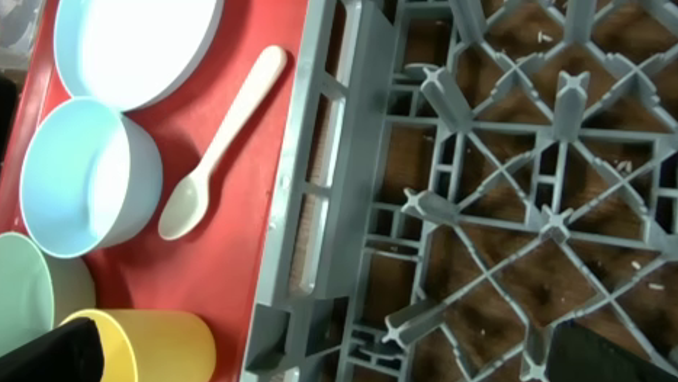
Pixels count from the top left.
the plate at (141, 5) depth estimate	39 cm.
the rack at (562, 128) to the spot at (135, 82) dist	32 cm.
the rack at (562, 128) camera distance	22 cm.
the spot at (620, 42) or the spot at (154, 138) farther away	The spot at (154, 138).
